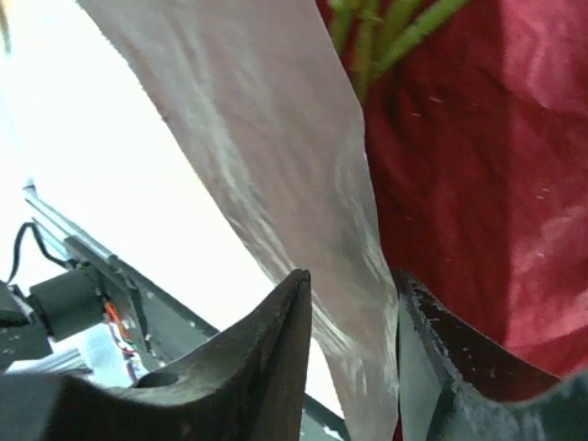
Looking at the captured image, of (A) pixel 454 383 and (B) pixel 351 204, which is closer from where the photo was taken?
(A) pixel 454 383

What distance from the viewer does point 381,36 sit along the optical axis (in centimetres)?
16.4

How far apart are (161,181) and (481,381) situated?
0.320m

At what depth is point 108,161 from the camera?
43.7 cm

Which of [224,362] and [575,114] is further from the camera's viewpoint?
[575,114]

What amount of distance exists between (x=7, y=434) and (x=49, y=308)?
0.553m

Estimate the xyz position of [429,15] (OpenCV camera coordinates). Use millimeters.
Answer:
(38, -58, 145)

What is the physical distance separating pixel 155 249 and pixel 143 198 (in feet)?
0.140

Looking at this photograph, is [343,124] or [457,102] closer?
[457,102]

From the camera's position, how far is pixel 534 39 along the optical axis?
125 mm

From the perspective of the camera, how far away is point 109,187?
0.462 meters

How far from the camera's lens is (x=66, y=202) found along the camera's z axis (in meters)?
0.609

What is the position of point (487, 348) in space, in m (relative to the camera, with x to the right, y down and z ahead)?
(0.032, 0.021, 0.083)

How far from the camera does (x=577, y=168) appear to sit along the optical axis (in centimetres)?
12.7

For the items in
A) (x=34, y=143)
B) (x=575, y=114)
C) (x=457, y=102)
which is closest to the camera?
(x=575, y=114)

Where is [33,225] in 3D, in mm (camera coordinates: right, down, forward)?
(-371, 6, 808)

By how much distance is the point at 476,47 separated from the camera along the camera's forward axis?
13.9cm

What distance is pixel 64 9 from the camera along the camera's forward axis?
39.8cm

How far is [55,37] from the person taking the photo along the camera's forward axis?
1.428 ft

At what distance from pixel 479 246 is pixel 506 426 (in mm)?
125

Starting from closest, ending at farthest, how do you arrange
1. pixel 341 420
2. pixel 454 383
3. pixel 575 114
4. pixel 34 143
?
pixel 454 383 → pixel 575 114 → pixel 341 420 → pixel 34 143

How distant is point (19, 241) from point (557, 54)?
0.836 meters

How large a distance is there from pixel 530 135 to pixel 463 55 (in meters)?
0.030
